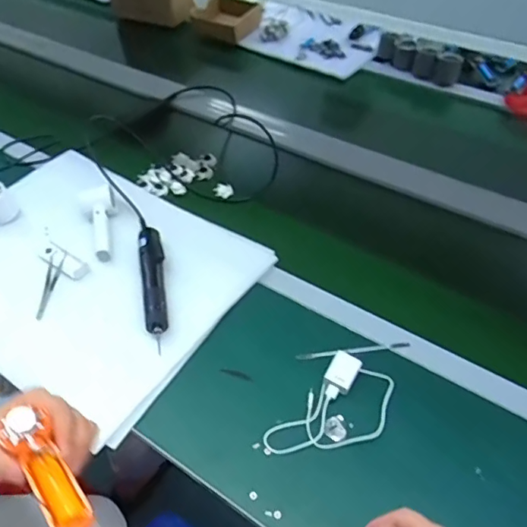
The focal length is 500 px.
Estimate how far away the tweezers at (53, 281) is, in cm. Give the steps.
Edge pixels: (60, 251), (38, 320)
Real size across the line of sight ≈ 11.6 cm
Apparent size = √((60 - 38)² + (320 - 251)²) = 72 px
Depth = focal length · real size / apparent size = 500 · 11.6 / 72 = 80.6 cm
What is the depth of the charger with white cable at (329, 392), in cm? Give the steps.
Edge pixels: (265, 432), (382, 432)
Real size across the line of sight ≈ 15.4 cm
Apparent size = 382 - 265 = 117 px
Depth = focal length · real size / apparent size = 500 · 15.4 / 117 = 65.8 cm
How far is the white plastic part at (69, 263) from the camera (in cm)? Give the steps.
Edge pixels: (41, 246), (85, 275)
Real size across the line of sight ≈ 8.8 cm
Apparent size = √((85 - 41)² + (275 - 246)²) = 53 px
Depth = focal length · real size / apparent size = 500 · 8.8 / 53 = 83.0 cm
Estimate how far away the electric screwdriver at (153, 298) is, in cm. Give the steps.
Edge pixels: (151, 227), (159, 354)
Real size across the line of sight ≈ 20.0 cm
Apparent size = √((159 - 151)² + (354 - 227)²) = 127 px
Depth = focal length · real size / apparent size = 500 · 20.0 / 127 = 78.7 cm
